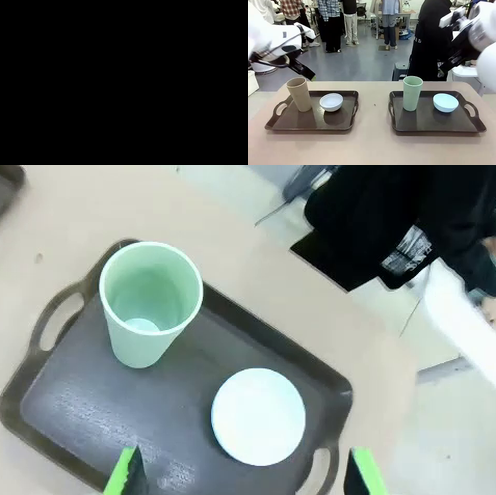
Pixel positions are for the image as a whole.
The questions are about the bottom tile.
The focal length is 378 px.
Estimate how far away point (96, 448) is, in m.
0.407
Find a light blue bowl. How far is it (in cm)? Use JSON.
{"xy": [257, 416], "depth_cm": 43.2}
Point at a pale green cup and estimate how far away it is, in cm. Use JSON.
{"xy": [151, 303], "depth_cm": 41.8}
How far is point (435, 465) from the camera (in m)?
1.665
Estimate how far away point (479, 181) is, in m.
0.425
